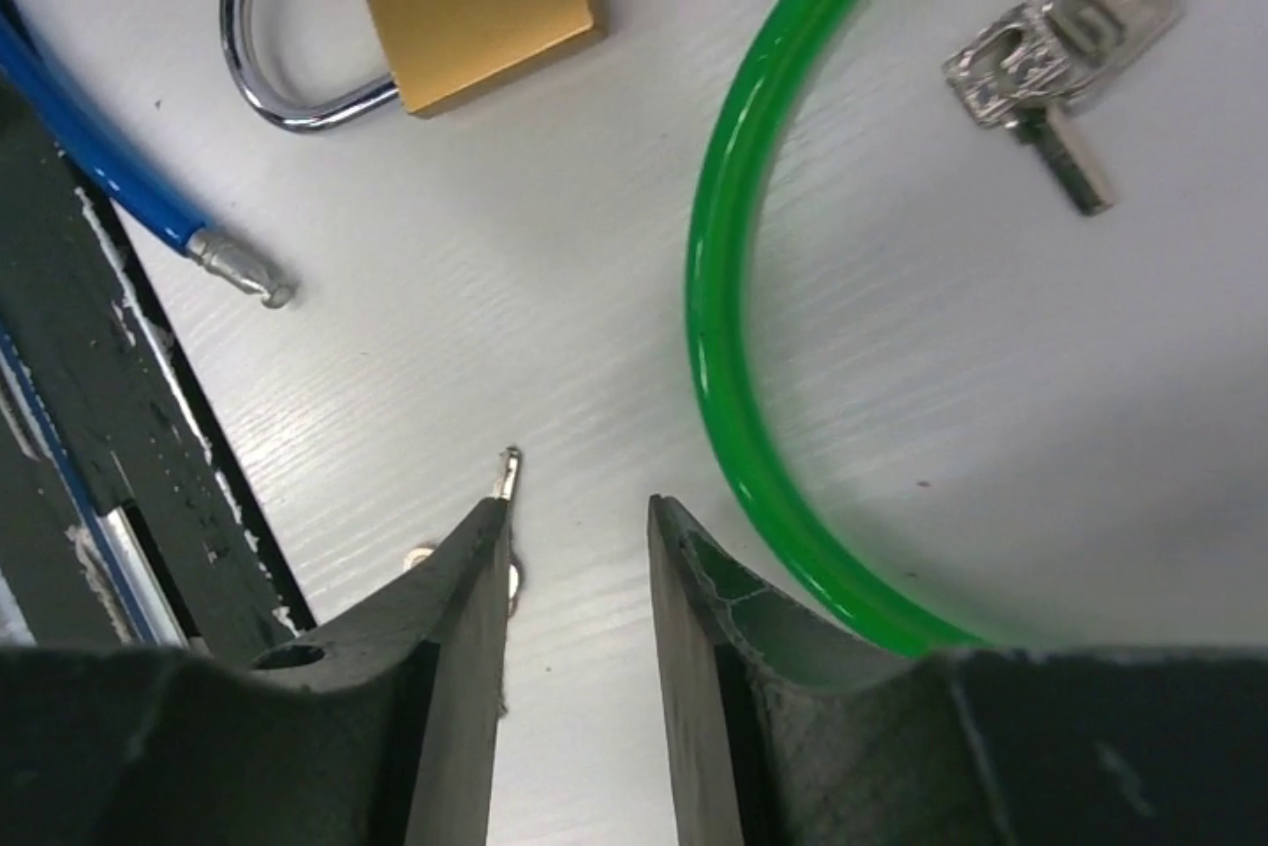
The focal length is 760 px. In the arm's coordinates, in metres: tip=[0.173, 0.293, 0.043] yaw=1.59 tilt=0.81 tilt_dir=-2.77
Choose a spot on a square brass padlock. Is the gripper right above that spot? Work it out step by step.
Square brass padlock: pixel (464, 44)
Spot straight below the gripper: (636, 474)
Error right in the picture ~ -0.035 m
Error up in the picture ~ 0.098 m
Picture right, in the arm's axes = (cos(yaw), sin(yaw)) = (cos(1.59), sin(1.59)) = (-0.019, 1.000)
Picture up, in the arm's axes = (-sin(yaw), cos(yaw)) = (-1.000, -0.019)
Move = error right * picture right + error up * picture up = -0.035 * (-0.019, 1.000) + 0.098 * (-1.000, -0.019) = (-0.097, -0.037) m
Target = tip + move = (0.173, 0.293) + (-0.097, -0.037) = (0.076, 0.256) m
Length of the move = sqrt((-0.097)**2 + (-0.037)**2) = 0.104 m
Lined up (within 0.02 m)? 0.104 >= 0.02, so no
